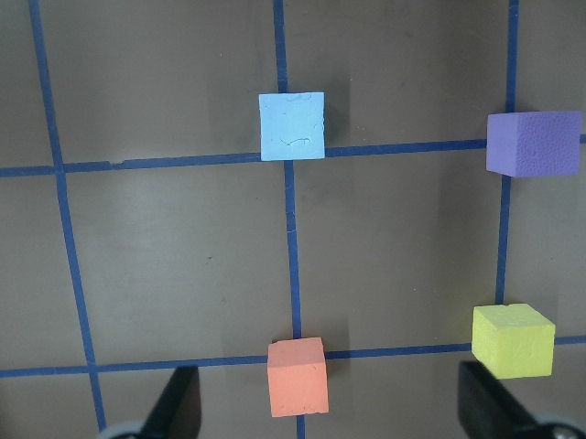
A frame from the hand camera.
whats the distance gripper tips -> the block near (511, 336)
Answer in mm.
354 mm
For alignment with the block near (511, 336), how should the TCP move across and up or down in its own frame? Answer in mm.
right by 210 mm, then down by 93 mm
